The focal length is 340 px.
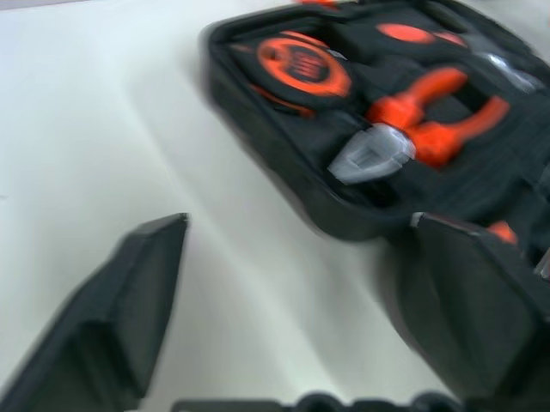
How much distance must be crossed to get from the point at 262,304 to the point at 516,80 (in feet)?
0.74

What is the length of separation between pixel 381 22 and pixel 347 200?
0.15 meters

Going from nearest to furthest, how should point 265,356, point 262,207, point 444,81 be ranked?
1. point 265,356
2. point 262,207
3. point 444,81

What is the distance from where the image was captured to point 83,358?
0.199ft

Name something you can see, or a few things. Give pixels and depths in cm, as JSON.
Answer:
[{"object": "tape measure", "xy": [302, 65], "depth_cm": 17.6}]

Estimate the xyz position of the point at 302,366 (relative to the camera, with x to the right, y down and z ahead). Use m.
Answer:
(0.010, 0.055, 0.117)

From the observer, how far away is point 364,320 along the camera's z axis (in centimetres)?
13.2

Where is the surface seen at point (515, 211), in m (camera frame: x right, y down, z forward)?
(0.117, 0.001, 0.162)

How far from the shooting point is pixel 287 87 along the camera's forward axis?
16.5 cm

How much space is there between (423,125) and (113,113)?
156 millimetres

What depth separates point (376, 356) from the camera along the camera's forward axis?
0.12m

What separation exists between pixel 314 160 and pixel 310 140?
0.039 ft

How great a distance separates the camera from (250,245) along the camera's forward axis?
0.453 ft

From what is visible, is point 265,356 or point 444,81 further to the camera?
point 444,81

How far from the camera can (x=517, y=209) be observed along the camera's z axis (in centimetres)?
16.3

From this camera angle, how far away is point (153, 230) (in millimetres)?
82

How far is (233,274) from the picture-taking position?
129 millimetres

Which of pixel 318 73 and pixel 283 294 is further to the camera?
pixel 318 73
